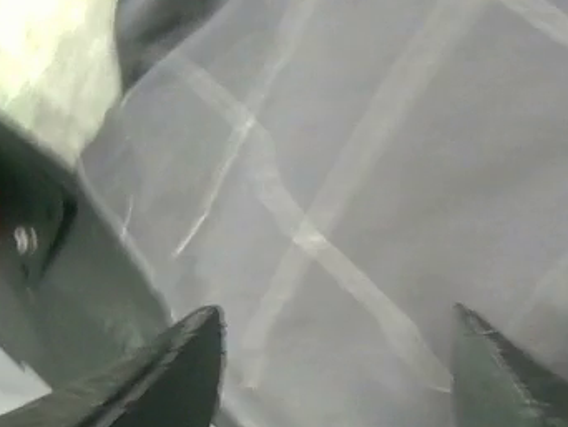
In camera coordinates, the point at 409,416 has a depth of 0.205 m.
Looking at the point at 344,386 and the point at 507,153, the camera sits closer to the point at 507,153.
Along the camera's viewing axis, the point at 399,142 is 0.213 m out.
